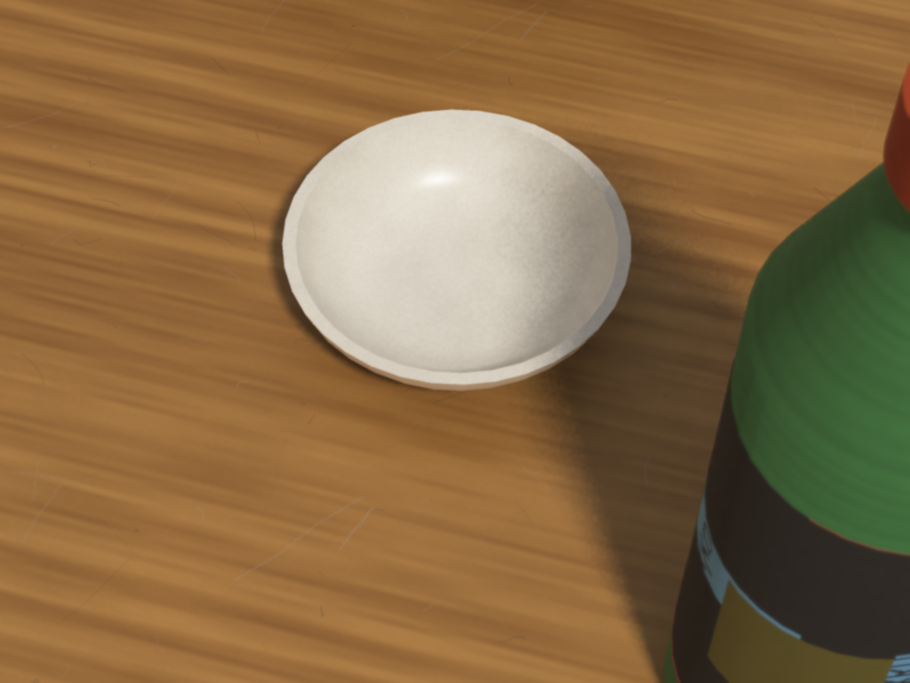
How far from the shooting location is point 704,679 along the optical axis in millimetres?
357

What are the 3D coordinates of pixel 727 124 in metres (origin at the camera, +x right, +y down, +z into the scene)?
(0.069, -0.055, 0.479)

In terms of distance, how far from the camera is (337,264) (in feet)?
1.453

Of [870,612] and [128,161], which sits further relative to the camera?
[128,161]

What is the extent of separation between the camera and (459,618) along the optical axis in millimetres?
398

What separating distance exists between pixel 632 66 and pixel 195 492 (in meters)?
0.165

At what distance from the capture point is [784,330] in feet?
0.920

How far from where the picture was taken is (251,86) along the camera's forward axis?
48.5cm

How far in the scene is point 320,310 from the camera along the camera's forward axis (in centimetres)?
42.5

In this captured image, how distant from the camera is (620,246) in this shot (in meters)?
0.431

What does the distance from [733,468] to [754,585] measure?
0.024 metres

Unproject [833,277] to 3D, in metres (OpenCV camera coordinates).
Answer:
(0.054, -0.009, 0.271)

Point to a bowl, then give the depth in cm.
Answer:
[456, 249], 45.0 cm

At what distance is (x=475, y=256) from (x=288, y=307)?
0.046 meters

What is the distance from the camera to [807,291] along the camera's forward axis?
0.276m
